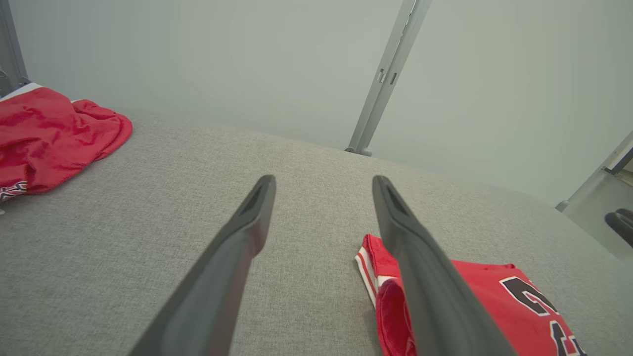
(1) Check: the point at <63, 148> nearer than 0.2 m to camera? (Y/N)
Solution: N
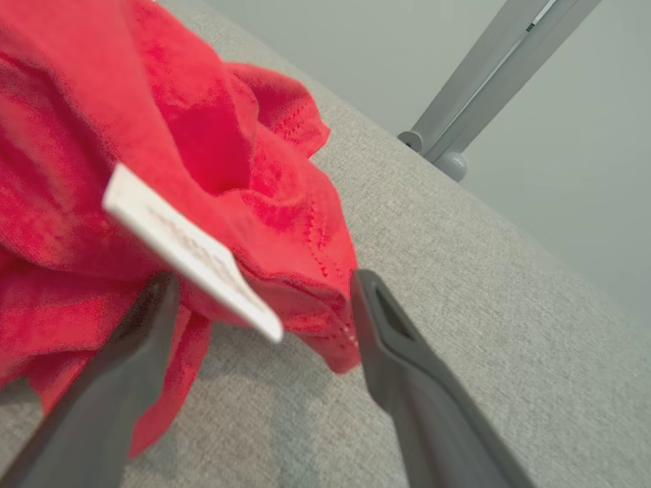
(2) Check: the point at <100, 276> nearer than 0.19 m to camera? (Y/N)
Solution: Y
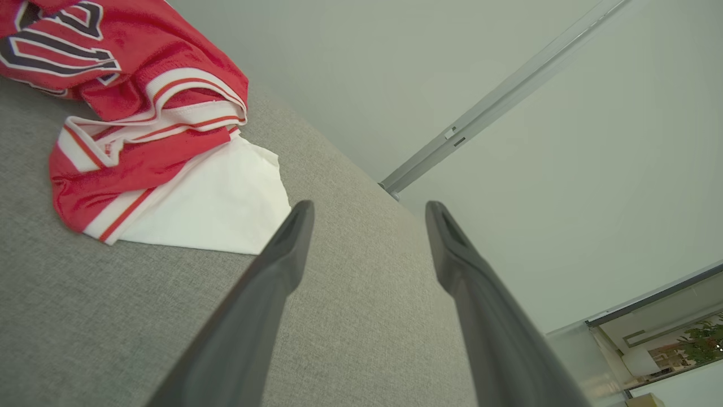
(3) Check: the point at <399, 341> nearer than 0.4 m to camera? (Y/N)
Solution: Y
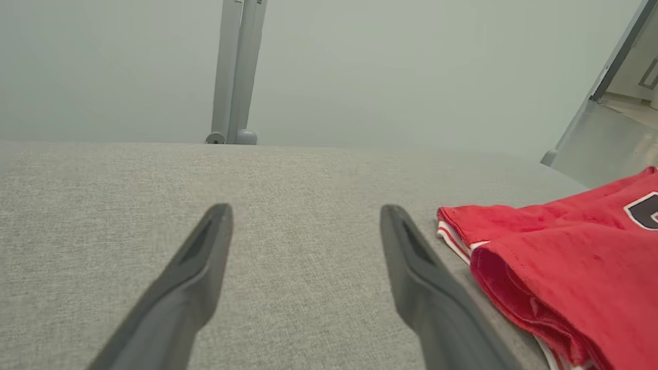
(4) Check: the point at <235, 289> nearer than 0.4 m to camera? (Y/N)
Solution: Y
